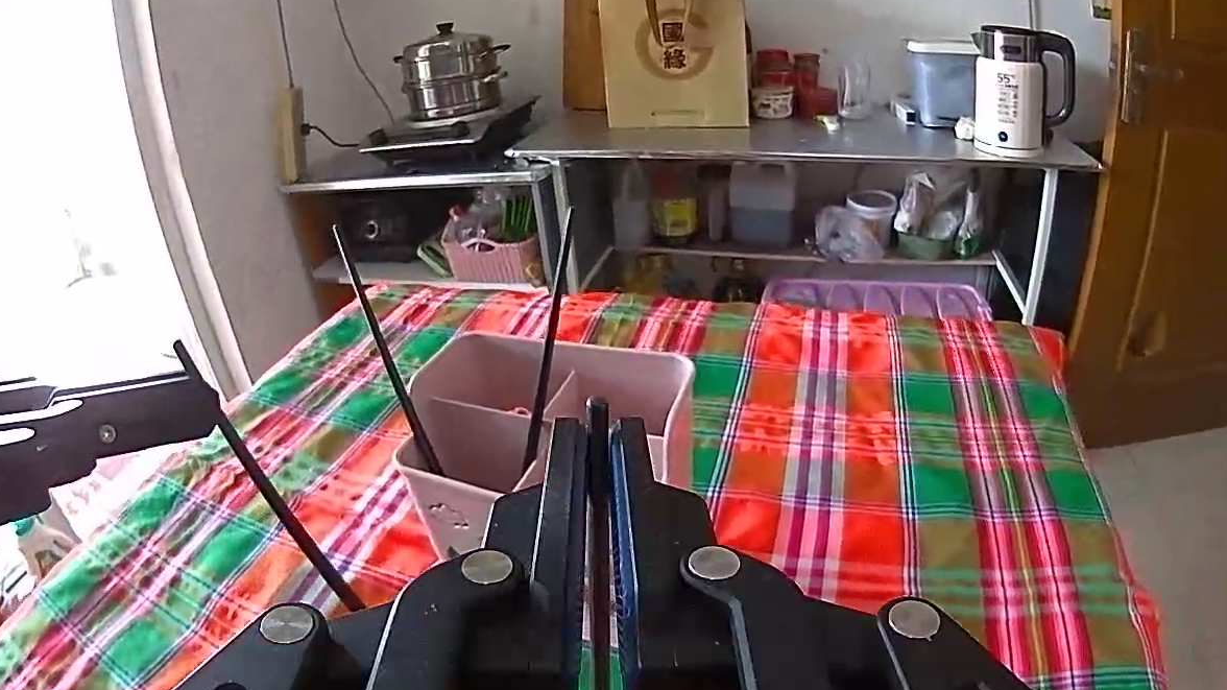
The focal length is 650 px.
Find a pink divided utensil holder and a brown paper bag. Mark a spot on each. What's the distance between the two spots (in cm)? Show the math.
Pink divided utensil holder: at (487, 450), depth ~ 35.1 cm
Brown paper bag: at (673, 40), depth ~ 128.7 cm
Gap across the image ~ 64.2 cm
Depth gap = 128.7 - 35.1 = 93.6 cm
Total distance = sqrt(gap across the image**2 + depth gap**2) = sqrt(64.2**2 + 93.6**2) = 113.5 cm
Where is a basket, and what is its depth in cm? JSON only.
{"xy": [481, 261], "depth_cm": 142.3}
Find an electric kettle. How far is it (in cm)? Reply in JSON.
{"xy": [1014, 92], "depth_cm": 94.1}
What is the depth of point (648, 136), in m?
1.324
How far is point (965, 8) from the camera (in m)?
1.271
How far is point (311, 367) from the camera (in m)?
0.627
